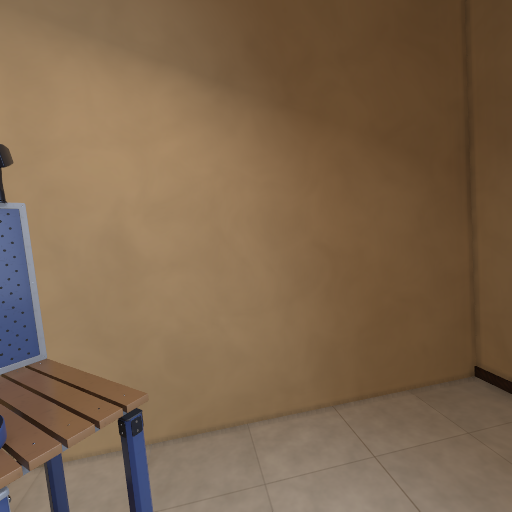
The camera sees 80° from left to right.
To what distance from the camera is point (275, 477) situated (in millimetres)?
1547

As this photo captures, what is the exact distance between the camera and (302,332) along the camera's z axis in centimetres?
204.2

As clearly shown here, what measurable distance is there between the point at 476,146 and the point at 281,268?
1650 mm

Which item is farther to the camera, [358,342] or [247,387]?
[358,342]

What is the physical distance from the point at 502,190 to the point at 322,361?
1.648 meters

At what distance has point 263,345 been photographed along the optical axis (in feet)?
6.538

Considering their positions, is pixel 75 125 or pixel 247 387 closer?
pixel 75 125

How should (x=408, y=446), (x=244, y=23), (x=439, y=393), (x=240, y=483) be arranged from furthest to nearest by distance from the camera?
(x=439, y=393) → (x=244, y=23) → (x=408, y=446) → (x=240, y=483)

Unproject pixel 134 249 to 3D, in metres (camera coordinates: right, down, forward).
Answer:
(-0.717, -0.038, 1.800)

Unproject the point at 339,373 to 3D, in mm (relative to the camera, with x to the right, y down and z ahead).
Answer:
(579, 814, 2115)

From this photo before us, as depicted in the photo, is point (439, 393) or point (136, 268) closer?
point (136, 268)

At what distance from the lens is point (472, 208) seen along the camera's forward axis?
7.363 ft

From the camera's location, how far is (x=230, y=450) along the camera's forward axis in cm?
176.8

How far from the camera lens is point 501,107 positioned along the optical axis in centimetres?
197.0

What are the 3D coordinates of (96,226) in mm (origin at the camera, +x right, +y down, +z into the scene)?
(-915, -169, 1751)

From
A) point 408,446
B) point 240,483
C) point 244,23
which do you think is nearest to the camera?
point 240,483

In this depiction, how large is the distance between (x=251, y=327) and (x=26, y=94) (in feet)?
5.994

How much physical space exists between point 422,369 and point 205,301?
5.492 feet

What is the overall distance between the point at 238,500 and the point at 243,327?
867 millimetres

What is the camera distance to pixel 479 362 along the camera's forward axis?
231.6cm

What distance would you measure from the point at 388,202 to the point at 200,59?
1.510 metres

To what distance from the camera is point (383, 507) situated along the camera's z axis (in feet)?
4.376

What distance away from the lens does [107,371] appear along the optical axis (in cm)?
180.9
